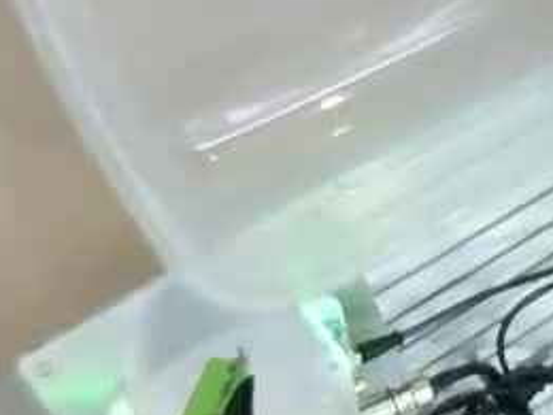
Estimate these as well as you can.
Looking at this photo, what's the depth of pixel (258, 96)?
34.2 centimetres.

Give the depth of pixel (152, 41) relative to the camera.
32.0 centimetres.

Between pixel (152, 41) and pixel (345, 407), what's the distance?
22.4 centimetres.

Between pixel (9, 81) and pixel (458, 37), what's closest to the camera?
Pixel (9, 81).

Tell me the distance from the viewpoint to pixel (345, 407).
41.9 centimetres.

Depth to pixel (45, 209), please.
33.1 centimetres.

